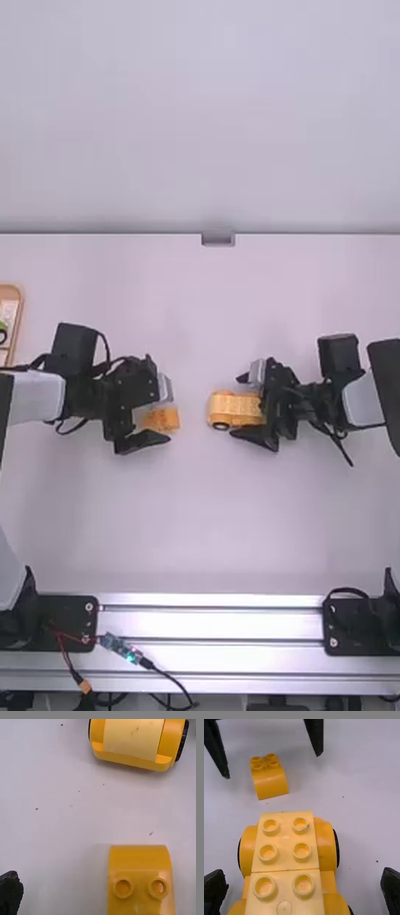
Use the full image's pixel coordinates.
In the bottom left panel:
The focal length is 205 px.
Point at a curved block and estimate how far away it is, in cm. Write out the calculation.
Position in the image: (139, 862)
Edges: (107, 889), (173, 889)
Apparent span = 173 − 107 = 66 px
True span ≈ 3.2 cm
Distance from the camera = focal length × true span / apparent span = 205 × 3.2 / 66 = 9.9 cm
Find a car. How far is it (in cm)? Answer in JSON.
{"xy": [137, 729], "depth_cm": 11.5}
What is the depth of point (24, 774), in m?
0.147
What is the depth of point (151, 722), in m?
0.114
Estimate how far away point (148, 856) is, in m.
0.107
